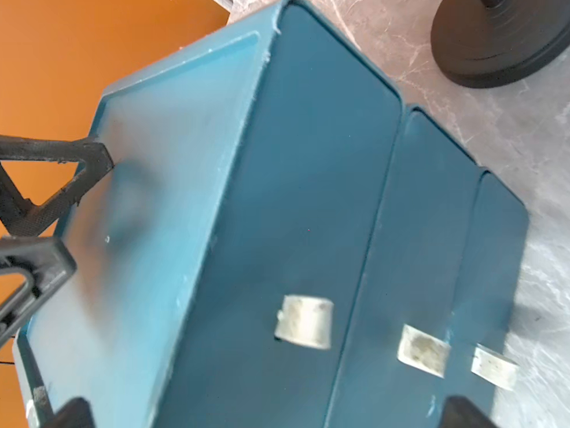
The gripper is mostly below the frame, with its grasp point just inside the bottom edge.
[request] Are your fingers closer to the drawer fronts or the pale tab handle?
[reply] pale tab handle
